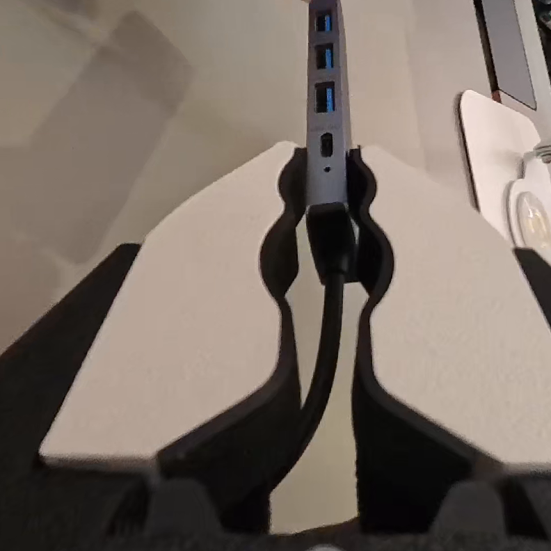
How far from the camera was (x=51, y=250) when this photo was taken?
0.185 m

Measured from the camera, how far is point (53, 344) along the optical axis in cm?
8.2

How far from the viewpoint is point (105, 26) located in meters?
0.208

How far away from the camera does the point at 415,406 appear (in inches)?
2.77

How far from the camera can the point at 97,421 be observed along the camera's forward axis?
0.073 meters

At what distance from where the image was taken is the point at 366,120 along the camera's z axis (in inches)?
12.59

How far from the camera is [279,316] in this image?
3.28 inches

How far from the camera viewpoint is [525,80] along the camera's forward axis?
1.748ft
